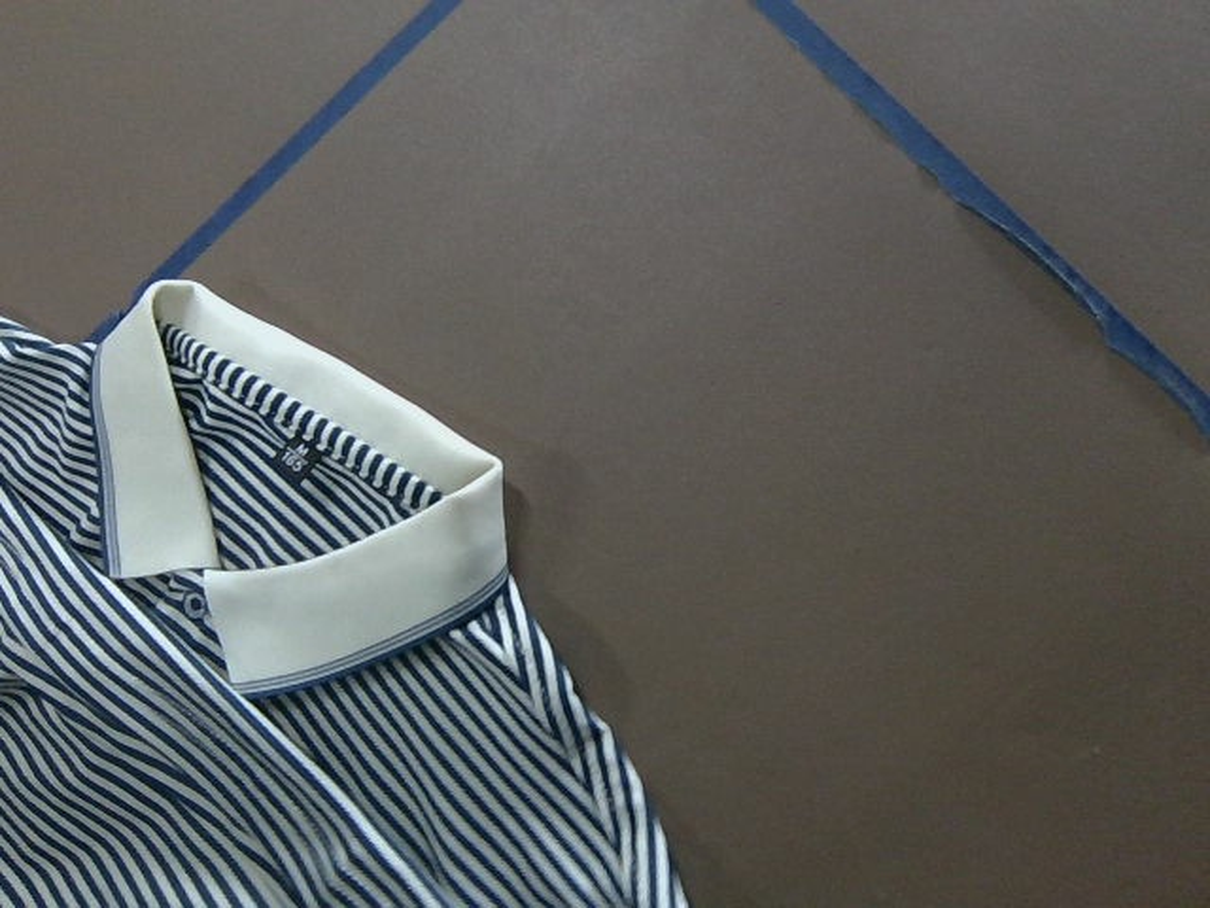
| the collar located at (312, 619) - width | 4 inches |
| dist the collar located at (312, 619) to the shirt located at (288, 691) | 1 inch |
